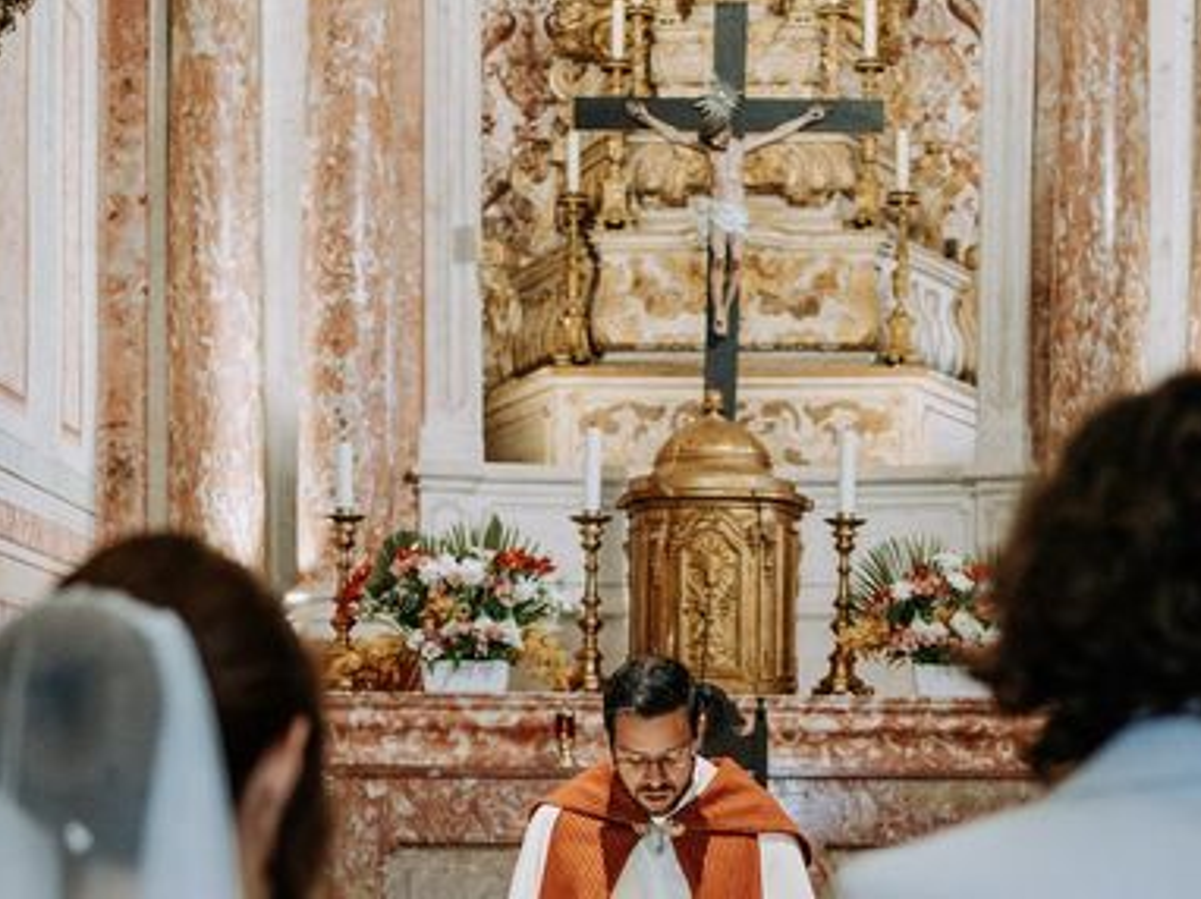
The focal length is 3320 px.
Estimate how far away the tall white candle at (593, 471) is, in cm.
1171.9
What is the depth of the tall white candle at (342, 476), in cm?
1203.9
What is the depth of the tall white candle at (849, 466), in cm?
1194.9
